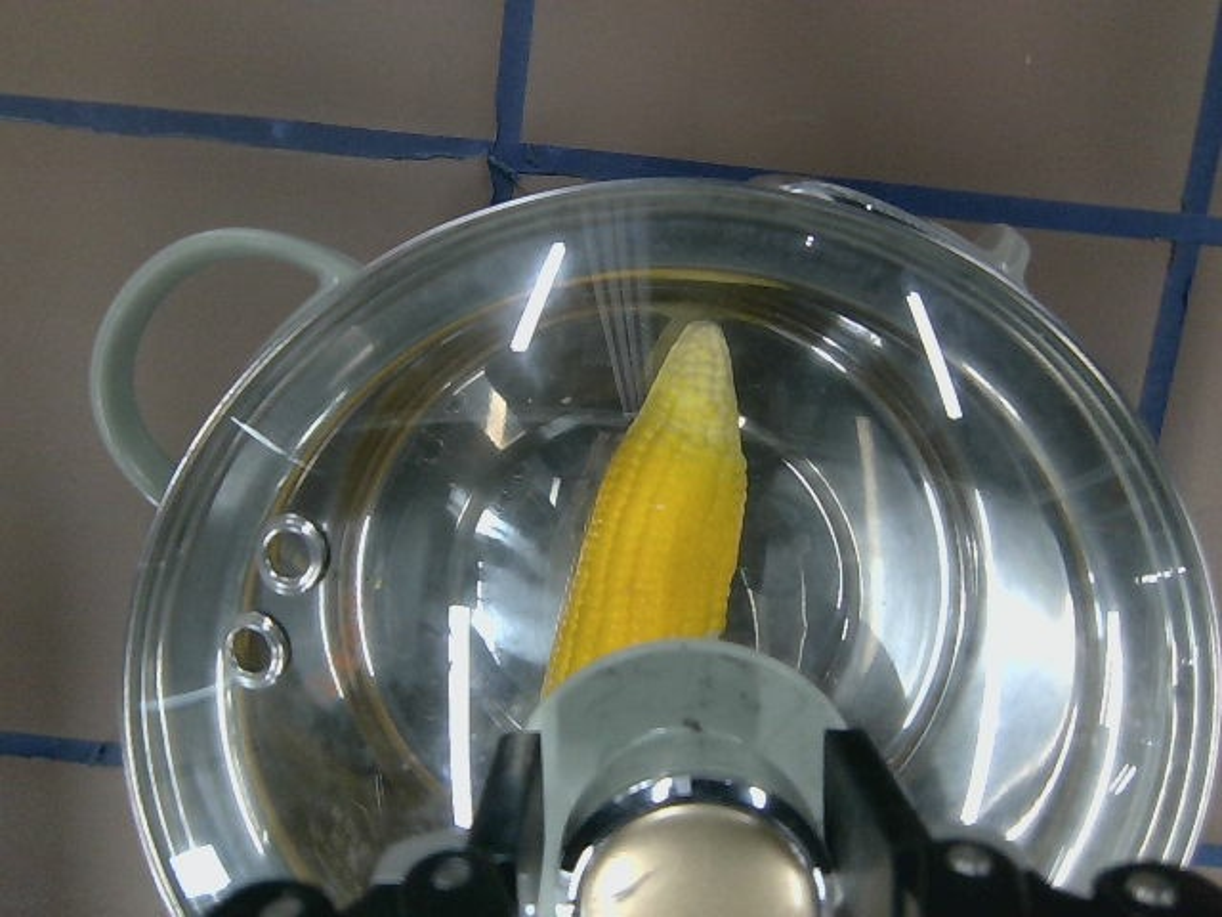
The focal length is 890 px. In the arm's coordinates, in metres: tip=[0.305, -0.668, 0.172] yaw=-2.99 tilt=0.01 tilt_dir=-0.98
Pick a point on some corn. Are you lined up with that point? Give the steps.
Corn: at (659, 549)
Going straight down, the gripper lands at: (680, 778)
Offset right in the picture ≈ 0.000 m
Offset up in the picture ≈ 0.026 m
Picture right, in the arm's axes = (cos(yaw), sin(yaw)) = (cos(-2.99), sin(-2.99)) = (-0.989, -0.151)
Picture up, in the arm's axes = (-sin(yaw), cos(yaw)) = (0.151, -0.989)
Move = offset right × picture right + offset up × picture up = 0.000 × (-0.989, -0.151) + 0.026 × (0.151, -0.989) = (0.004, -0.026) m
Target = tip + move = (0.305, -0.668) + (0.004, -0.026) = (0.309, -0.694) m
Distance to move = √(0.004² + (-0.026)²) = 0.026 m
Lined up (within 0.02 m)? 0.026 ≥ 0.02, so no
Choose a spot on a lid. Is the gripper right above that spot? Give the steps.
Lid: at (969, 558)
Going straight down, the gripper lands at: (680, 778)
Offset right in the picture ≈ 0.089 m
Offset up in the picture ≈ 0.018 m
Picture right, in the arm's axes = (cos(yaw), sin(yaw)) = (cos(-2.99), sin(-2.99)) = (-0.989, -0.151)
Picture up, in the arm's axes = (-sin(yaw), cos(yaw)) = (0.151, -0.989)
Move = offset right × picture right + offset up × picture up = 0.089 × (-0.989, -0.151) + 0.018 × (0.151, -0.989) = (-0.085, -0.031) m
Target = tip + move = (0.305, -0.668) + (-0.085, -0.031) = (0.220, -0.699) m
Distance to move = √((-0.085)² + (-0.031)²) = 0.090 m
Lined up (within 0.02 m)? 0.090 ≥ 0.02, so no
